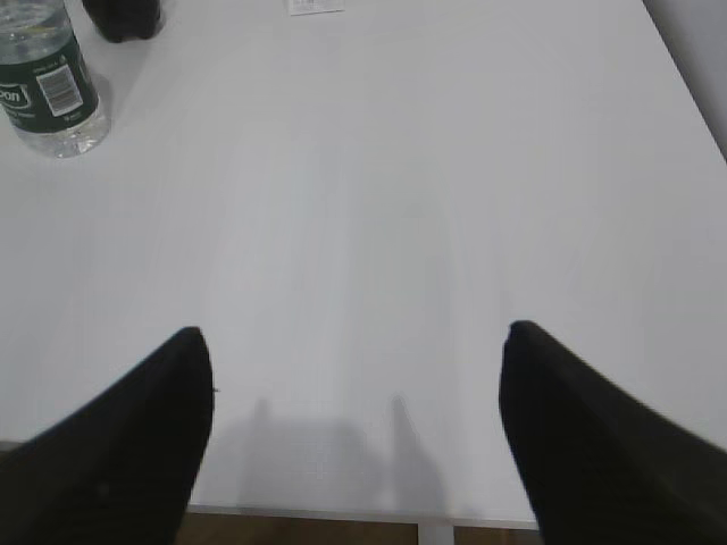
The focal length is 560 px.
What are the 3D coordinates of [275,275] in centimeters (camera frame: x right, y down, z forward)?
(-5.2, 1.4, 32.2)

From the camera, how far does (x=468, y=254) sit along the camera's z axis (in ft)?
1.101

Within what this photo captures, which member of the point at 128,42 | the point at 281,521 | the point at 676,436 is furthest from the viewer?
the point at 128,42

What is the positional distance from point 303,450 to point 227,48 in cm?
32.0

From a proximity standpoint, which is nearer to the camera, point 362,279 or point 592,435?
point 592,435

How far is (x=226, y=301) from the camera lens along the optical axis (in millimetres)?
311

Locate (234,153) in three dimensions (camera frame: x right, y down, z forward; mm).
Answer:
(-89, -66, 377)

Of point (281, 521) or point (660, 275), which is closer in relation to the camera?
point (281, 521)

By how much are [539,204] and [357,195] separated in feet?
0.385

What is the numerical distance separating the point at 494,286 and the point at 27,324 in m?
0.256

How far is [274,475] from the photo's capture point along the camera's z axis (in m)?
0.260

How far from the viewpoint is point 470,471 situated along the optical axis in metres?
0.264

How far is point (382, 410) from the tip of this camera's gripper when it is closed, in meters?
0.167

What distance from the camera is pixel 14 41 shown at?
29.9cm

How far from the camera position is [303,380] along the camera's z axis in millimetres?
286

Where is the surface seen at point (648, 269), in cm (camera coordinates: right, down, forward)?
(16.8, 1.1, 33.4)

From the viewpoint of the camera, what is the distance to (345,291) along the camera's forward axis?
1.043 ft

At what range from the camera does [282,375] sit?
288 mm

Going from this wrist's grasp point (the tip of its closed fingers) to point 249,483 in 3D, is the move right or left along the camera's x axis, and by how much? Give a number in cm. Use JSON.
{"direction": "left", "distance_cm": 5.2}

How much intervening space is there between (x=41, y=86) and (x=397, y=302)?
0.778 feet

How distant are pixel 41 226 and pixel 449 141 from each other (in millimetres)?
266

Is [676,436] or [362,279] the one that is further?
[362,279]

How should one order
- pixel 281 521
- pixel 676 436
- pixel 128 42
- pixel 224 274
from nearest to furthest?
pixel 676 436, pixel 281 521, pixel 224 274, pixel 128 42

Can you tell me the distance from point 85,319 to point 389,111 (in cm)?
24.1

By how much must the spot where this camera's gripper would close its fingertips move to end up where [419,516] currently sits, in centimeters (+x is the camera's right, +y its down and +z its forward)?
(2.5, 9.3, 13.1)

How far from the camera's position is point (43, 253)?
1.066 ft

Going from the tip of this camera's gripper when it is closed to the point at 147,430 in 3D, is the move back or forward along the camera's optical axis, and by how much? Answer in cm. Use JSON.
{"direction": "back", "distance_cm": 3.4}
